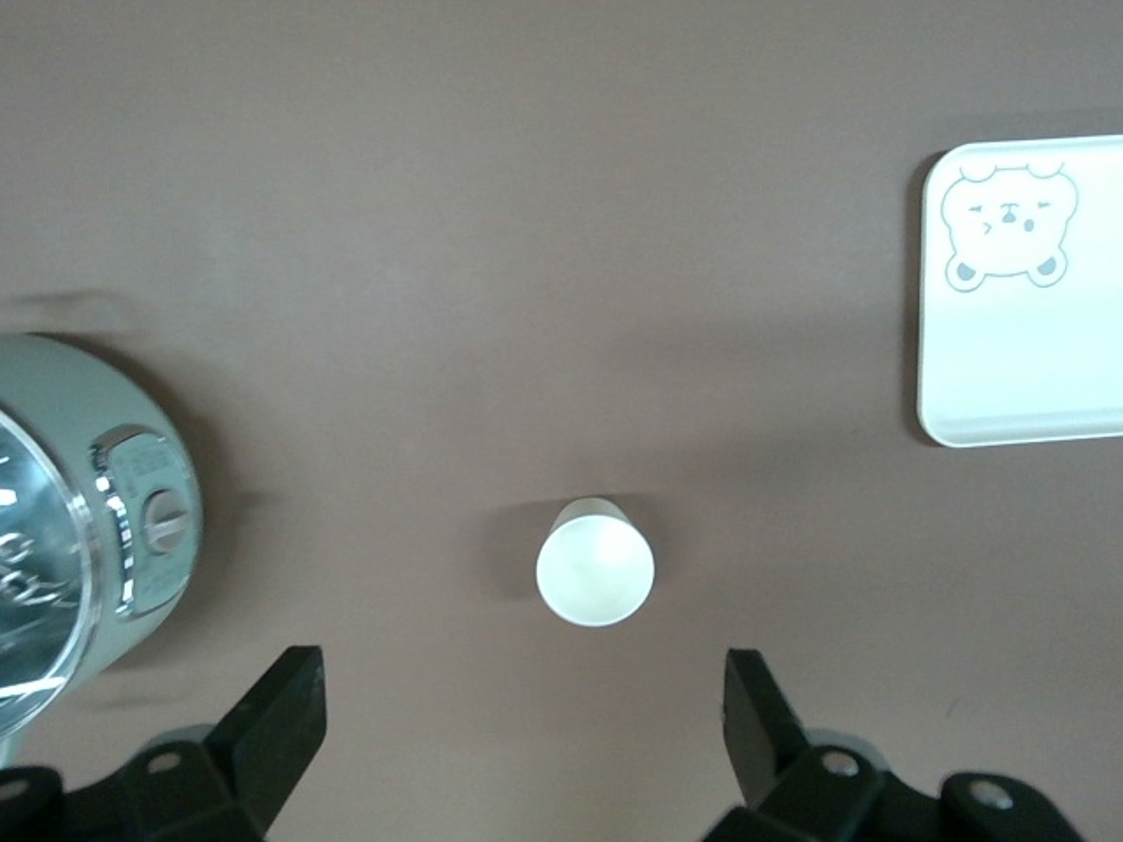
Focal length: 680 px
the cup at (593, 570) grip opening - 7.6 cm
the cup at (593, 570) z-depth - 44.7 cm
